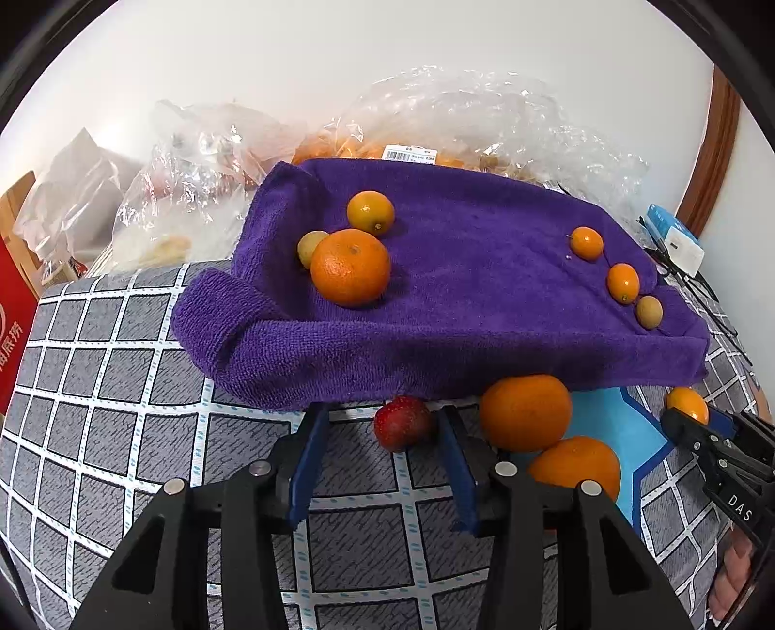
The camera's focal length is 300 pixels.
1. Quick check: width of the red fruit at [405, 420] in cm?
Approximately 2.3 cm.
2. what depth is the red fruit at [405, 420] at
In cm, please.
Approximately 10.7 cm.
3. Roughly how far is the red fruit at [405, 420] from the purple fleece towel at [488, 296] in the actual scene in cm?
Approximately 10.2 cm.
